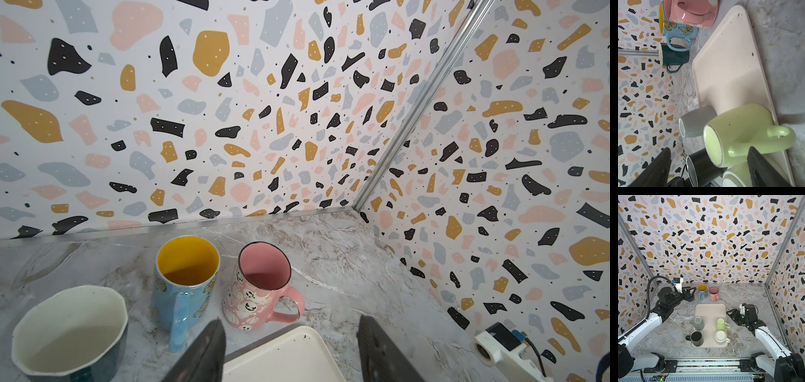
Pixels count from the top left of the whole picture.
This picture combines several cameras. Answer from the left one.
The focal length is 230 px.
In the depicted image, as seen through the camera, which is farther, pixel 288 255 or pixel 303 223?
pixel 303 223

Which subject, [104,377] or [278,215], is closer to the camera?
[104,377]

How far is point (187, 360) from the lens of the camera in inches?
2.68

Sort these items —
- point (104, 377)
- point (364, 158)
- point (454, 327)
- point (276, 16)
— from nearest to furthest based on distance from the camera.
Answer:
point (104, 377)
point (276, 16)
point (454, 327)
point (364, 158)

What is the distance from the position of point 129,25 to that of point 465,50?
796 mm

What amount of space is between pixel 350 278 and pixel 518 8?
74.4cm

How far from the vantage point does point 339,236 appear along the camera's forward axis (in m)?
0.709

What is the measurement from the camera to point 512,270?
622mm

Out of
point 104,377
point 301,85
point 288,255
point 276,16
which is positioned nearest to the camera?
point 104,377

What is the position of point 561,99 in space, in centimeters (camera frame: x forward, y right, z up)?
(57.3, 58.0, 19.2)

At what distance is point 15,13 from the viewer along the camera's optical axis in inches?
9.66

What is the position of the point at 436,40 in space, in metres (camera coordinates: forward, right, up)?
(0.653, 0.345, 0.371)

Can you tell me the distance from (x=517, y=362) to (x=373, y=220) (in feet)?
1.975

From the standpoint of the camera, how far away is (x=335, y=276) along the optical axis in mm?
578

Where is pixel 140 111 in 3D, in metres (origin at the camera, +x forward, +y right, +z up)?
(0.363, -0.261, 0.117)

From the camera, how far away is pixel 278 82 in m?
0.468

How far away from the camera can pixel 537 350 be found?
58.4cm

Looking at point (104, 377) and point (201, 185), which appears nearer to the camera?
point (104, 377)

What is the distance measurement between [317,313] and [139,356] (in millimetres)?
305

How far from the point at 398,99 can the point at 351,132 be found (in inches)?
6.82

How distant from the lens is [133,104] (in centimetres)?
35.2

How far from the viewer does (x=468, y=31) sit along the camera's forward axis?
66.9cm

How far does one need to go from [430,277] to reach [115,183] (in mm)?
852
